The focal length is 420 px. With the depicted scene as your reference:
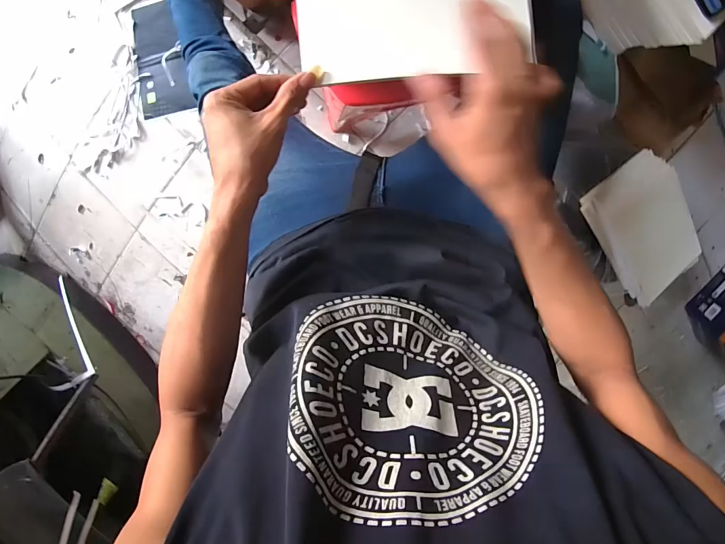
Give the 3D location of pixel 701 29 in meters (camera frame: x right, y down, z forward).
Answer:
(0.450, -0.319, 0.343)

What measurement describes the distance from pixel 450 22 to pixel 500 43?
0.04 meters

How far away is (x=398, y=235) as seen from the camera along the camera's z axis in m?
0.41

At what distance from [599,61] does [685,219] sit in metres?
0.37

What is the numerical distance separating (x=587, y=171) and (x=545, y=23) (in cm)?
36.9

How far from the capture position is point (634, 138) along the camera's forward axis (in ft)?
3.00

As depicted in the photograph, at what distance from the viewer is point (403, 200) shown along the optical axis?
454mm

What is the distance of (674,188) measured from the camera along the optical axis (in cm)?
59.3

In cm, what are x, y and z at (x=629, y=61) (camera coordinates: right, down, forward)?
(71.4, -56.1, 84.3)

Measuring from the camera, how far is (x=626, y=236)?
625 mm

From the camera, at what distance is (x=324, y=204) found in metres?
0.47

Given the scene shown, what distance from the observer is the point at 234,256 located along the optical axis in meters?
0.35

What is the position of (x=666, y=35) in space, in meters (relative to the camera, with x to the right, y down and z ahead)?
(0.462, -0.359, 0.431)

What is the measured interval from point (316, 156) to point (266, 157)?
0.590 ft

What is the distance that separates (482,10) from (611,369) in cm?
34.1

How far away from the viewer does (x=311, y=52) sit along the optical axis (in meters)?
0.33

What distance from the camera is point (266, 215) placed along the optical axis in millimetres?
479
